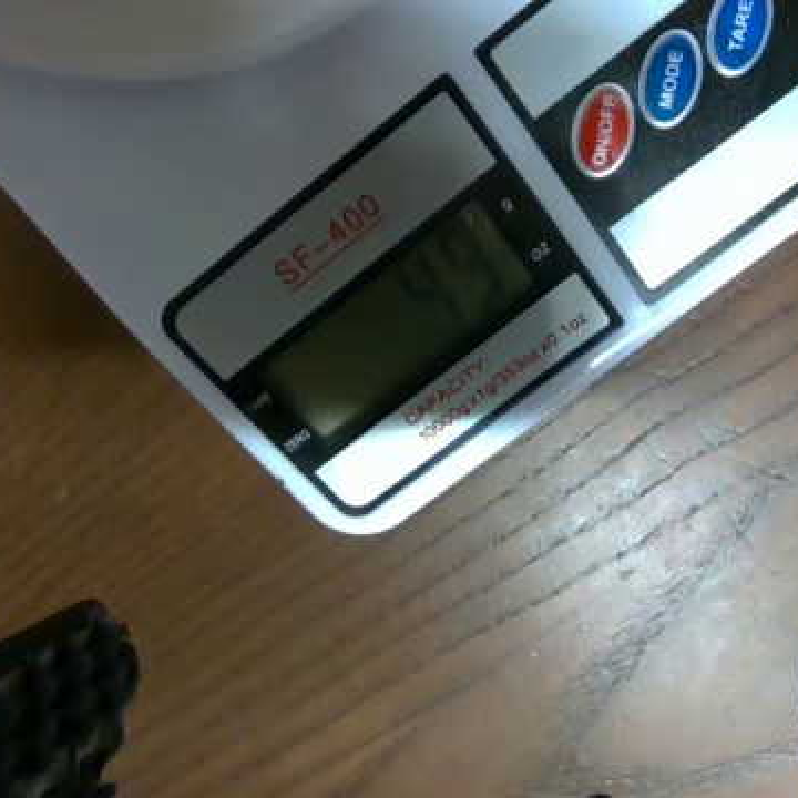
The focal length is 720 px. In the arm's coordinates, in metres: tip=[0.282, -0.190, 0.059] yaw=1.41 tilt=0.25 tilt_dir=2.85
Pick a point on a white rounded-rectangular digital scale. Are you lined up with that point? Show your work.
White rounded-rectangular digital scale: pixel (393, 222)
Spot straight below the gripper: (460, 483)
Gap right in the image ~ -0.012 m
Gap up in the image ~ 0.057 m
Image right, in the arm's axes = (cos(yaw), sin(yaw)) = (cos(1.41), sin(1.41)) = (0.160, 0.987)
Image up, in the arm's axes = (-sin(yaw), cos(yaw)) = (-0.987, 0.160)
Move = gap right * image right + gap up * image up = -0.012 * (0.160, 0.987) + 0.057 * (-0.987, 0.160) = (-0.058, -0.003) m
New position = tip + move = (0.282, -0.190) + (-0.058, -0.003) = (0.224, -0.193) m
Length of the move = sqrt((-0.058)**2 + (-0.003)**2) = 0.058 m
Lined up (within 0.02 m)? 0.058 >= 0.02, so no
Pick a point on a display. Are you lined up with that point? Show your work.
Display: pixel (413, 318)
Spot straight below the gripper: (460, 483)
Gap right in the image ~ -0.010 m
Gap up in the image ~ 0.040 m
Image right, in the arm's axes = (cos(yaw), sin(yaw)) = (cos(1.41), sin(1.41)) = (0.160, 0.987)
Image up, in the arm's axes = (-sin(yaw), cos(yaw)) = (-0.987, 0.160)
Move = gap right * image right + gap up * image up = -0.010 * (0.160, 0.987) + 0.040 * (-0.987, 0.160) = (-0.041, -0.003) m
New position = tip + move = (0.282, -0.190) + (-0.041, -0.003) = (0.241, -0.193) m
Length of the move = sqrt((-0.041)**2 + (-0.003)**2) = 0.041 m
Lined up (within 0.02 m)? 0.041 >= 0.02, so no
